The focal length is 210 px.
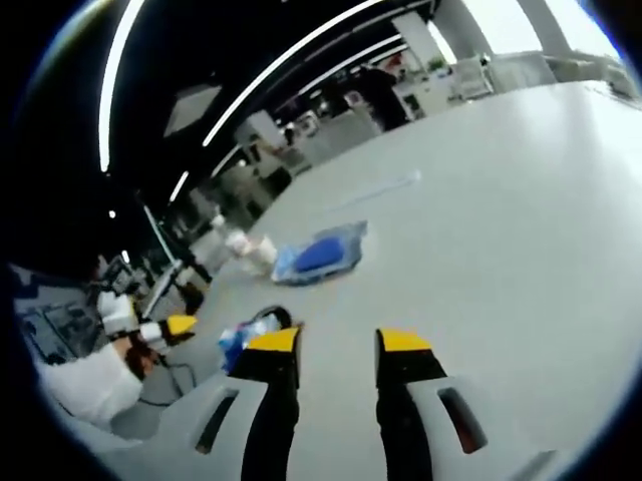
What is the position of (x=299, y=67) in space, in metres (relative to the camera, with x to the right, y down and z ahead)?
(-0.701, -3.590, 3.481)

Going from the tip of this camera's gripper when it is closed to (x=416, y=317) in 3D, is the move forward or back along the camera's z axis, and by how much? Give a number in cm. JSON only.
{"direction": "forward", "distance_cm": 7.9}

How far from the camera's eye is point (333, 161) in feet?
3.375

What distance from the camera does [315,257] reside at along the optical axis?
1.307 feet

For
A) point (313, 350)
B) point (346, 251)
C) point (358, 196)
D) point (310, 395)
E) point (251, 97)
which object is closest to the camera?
point (310, 395)

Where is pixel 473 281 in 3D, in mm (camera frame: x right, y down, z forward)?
(156, 51, 192)

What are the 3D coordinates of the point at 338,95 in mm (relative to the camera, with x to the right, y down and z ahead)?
(99, -2140, 2765)

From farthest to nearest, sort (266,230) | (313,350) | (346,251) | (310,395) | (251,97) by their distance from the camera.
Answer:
(251,97) → (266,230) → (346,251) → (313,350) → (310,395)

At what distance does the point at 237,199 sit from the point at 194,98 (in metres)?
2.711

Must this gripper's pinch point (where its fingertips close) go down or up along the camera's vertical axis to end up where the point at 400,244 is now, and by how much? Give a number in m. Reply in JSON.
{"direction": "up", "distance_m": 0.041}

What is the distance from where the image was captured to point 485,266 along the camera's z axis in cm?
19.5

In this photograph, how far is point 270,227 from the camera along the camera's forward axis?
761 mm

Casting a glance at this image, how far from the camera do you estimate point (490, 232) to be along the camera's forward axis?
22.0 centimetres

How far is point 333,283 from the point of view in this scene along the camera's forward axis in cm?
33.1

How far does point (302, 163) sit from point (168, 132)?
7.552 ft

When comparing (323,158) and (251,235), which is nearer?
(251,235)

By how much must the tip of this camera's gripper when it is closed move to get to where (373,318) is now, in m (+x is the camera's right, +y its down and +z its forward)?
(0.039, 0.045, 0.111)

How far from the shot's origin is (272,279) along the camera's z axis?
0.422 m

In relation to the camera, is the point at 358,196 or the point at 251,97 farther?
the point at 251,97

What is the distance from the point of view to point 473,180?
31.2 centimetres

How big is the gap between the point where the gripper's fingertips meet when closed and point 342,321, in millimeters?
145

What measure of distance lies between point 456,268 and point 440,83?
323.5 centimetres

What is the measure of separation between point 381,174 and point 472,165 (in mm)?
259

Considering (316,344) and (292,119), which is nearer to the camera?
(316,344)

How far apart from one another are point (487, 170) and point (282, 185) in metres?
3.413

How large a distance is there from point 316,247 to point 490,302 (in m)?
0.326

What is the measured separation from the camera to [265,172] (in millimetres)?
3358
